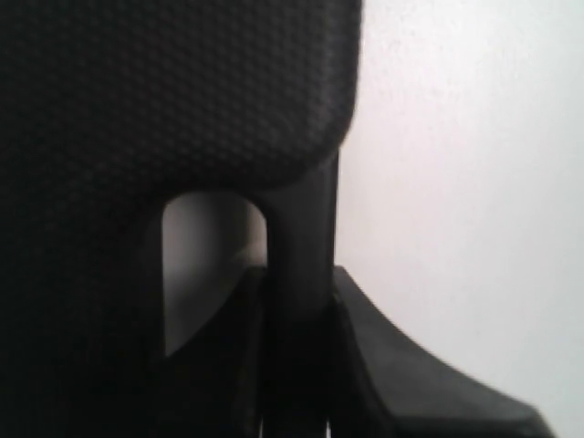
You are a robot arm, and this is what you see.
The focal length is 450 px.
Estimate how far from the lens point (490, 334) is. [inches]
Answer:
About 5.9 inches
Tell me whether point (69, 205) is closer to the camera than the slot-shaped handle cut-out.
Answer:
Yes
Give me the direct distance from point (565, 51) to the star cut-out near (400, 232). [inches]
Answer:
This photo doesn't show any star cut-out.
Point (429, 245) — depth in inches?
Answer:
About 5.5 inches
